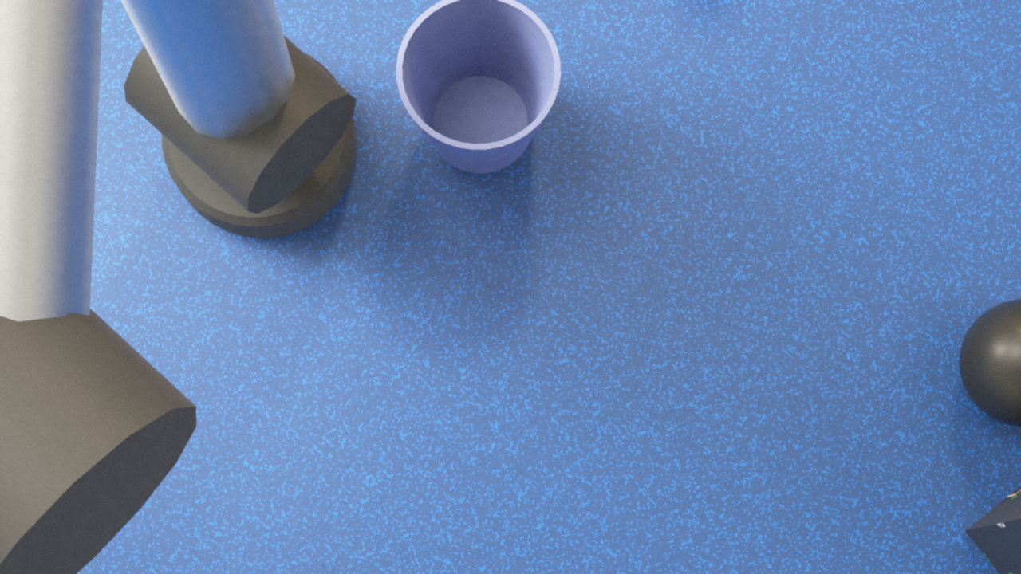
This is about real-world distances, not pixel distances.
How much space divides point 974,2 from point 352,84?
0.352 m

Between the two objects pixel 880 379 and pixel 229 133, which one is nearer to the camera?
pixel 229 133

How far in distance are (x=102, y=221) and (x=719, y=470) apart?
14.18 inches

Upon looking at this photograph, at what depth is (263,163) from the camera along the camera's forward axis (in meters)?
0.822

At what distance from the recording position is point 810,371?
3.045 feet

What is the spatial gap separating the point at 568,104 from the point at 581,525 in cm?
23.2

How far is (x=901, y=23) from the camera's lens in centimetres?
96.7

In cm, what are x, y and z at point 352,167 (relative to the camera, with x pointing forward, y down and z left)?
(93.9, -6.5, 8.6)

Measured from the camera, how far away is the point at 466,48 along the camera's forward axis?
922 mm

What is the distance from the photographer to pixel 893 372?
3.046ft

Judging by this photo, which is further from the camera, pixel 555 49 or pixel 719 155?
pixel 719 155

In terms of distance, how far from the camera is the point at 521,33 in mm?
891

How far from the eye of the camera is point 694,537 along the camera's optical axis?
911 mm

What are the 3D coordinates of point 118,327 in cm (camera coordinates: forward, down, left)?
(93.1, 2.2, 21.1)

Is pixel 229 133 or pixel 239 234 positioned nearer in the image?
pixel 229 133

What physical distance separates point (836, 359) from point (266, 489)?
0.313m

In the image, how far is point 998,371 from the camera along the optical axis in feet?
2.855
